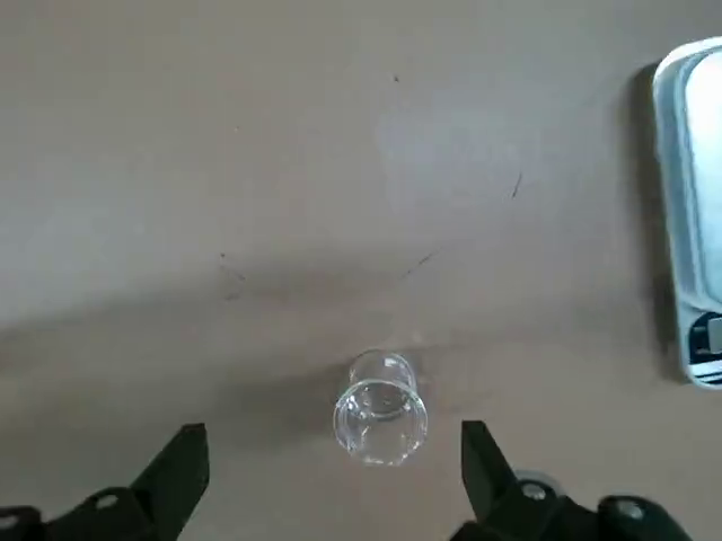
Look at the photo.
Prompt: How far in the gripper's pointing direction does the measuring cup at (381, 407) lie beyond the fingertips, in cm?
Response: 13.2 centimetres

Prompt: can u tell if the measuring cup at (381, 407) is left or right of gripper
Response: Right

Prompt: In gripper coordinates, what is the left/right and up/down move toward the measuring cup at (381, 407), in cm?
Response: Right: 2.1 centimetres and down: 5.1 centimetres

